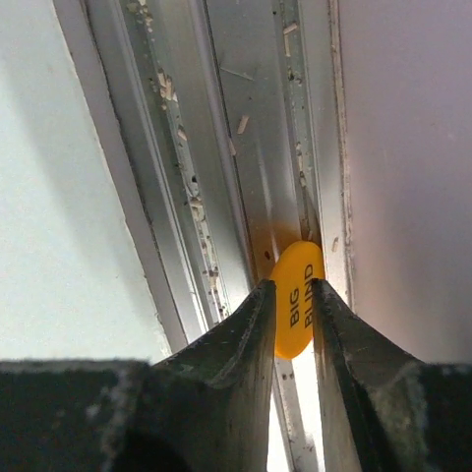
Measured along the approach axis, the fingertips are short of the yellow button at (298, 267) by 0.014 metres.
